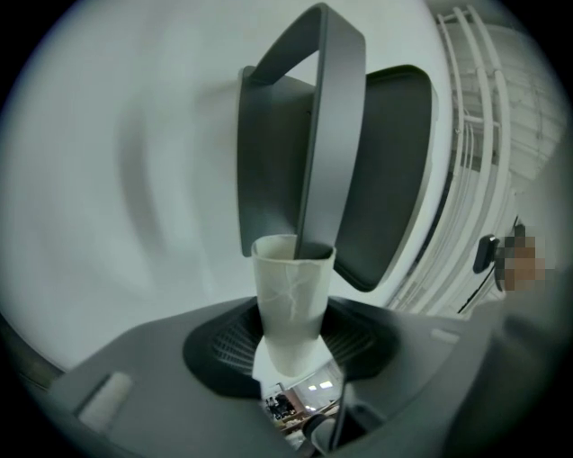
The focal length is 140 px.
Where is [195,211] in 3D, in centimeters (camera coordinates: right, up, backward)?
(-7.0, 1.3, -9.4)

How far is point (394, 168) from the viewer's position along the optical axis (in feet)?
0.219

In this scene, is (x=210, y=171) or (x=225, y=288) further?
(x=225, y=288)

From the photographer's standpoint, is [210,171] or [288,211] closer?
[210,171]

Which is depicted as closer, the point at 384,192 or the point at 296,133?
the point at 384,192

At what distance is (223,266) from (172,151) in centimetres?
10.7

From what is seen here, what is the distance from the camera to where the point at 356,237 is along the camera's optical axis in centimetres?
10.3

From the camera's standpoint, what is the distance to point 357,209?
98 mm

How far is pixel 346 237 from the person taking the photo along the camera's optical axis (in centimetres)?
11.1

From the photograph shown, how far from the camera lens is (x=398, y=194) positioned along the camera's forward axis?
0.223 ft

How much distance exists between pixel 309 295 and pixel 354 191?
0.084 m

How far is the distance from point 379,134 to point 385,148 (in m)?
0.011

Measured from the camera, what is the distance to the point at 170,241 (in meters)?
0.092

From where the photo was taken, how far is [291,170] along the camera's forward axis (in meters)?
0.113

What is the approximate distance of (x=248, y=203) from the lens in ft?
0.361

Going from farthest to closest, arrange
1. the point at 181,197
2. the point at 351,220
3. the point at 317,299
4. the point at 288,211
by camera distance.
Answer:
1. the point at 288,211
2. the point at 351,220
3. the point at 181,197
4. the point at 317,299

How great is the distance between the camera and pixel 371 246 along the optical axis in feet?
0.300

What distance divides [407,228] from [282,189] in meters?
0.099

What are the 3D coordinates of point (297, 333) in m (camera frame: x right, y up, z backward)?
(0.006, -0.058, -0.065)

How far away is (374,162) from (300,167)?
2.42 inches

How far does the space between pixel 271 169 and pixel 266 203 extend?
0.096 feet

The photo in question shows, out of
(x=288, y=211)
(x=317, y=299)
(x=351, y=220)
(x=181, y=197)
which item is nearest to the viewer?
(x=317, y=299)

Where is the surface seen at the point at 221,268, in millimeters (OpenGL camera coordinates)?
(-65, -39, -125)
